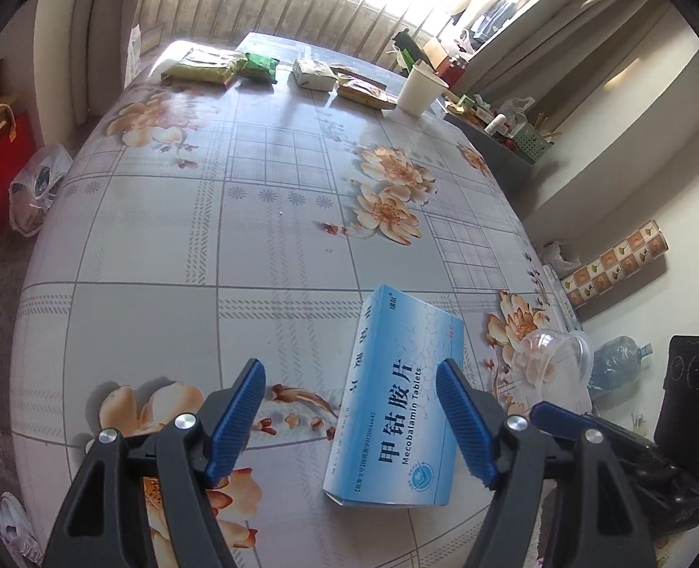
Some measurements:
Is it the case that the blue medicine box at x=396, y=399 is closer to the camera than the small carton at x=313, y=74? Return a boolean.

true

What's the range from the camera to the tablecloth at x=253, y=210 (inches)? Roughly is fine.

about 8 in

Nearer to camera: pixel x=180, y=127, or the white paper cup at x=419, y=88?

pixel x=180, y=127

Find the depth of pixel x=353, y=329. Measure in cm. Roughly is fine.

about 20 cm

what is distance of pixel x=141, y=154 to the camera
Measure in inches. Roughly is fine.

about 7 in

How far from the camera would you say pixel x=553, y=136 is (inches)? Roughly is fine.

about 41 in

